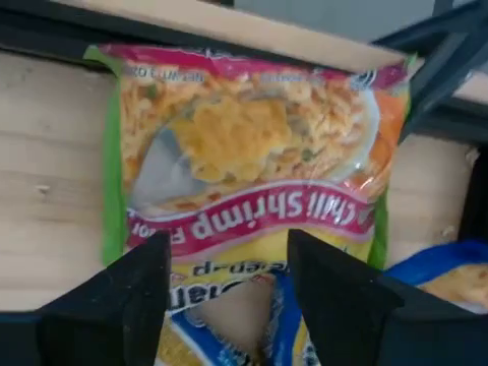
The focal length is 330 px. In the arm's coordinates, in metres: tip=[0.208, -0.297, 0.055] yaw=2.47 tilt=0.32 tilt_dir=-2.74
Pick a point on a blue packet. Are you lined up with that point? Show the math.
Blue packet: at (448, 285)
Spot straight below the gripper: (227, 235)
Gap right in the image: about 0.105 m
Gap up in the image: about -0.029 m
Image right, in the arm's axes = (cos(yaw), sin(yaw)) = (cos(2.47), sin(2.47)) = (-0.783, 0.622)
Image up, in the arm's axes = (-sin(yaw), cos(yaw)) = (-0.622, -0.783)
Move = gap right * image right + gap up * image up = 0.105 * (-0.783, 0.622) + (-0.029) * (-0.622, -0.783) = (-0.064, 0.088) m
New position = tip + move = (0.208, -0.297) + (-0.064, 0.088) = (0.144, -0.209) m
Length of the move = sqrt((-0.064)^2 + 0.088^2) = 0.109 m
Lined up (within 0.02 m)? 0.109 >= 0.02, so no
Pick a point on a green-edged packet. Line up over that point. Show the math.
Green-edged packet: at (246, 162)
Spot straight below the gripper: (227, 235)
Gap right in the image: about 0.006 m
Gap up in the image: about 0.026 m
Image right, in the arm's axes = (cos(yaw), sin(yaw)) = (cos(2.47), sin(2.47)) = (-0.783, 0.622)
Image up, in the arm's axes = (-sin(yaw), cos(yaw)) = (-0.622, -0.783)
Move = gap right * image right + gap up * image up = 0.006 * (-0.783, 0.622) + 0.026 * (-0.622, -0.783) = (-0.021, -0.017) m
New position = tip + move = (0.208, -0.297) + (-0.021, -0.017) = (0.187, -0.314) m
Length of the move = sqrt((-0.021)^2 + (-0.017)^2) = 0.027 m
Lined up before the move (within 0.02 m)? 0.027 >= 0.02, so no
